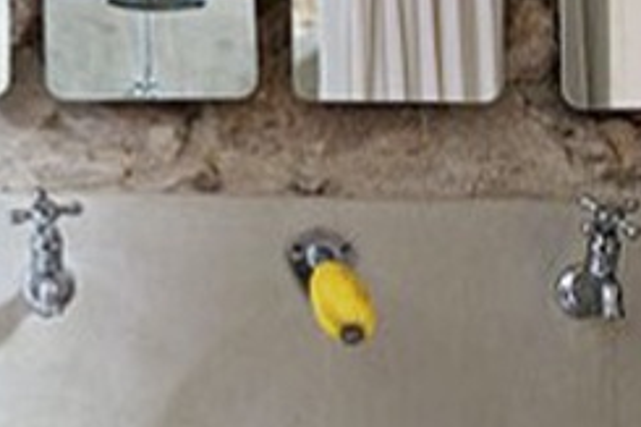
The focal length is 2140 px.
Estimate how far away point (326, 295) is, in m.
1.96
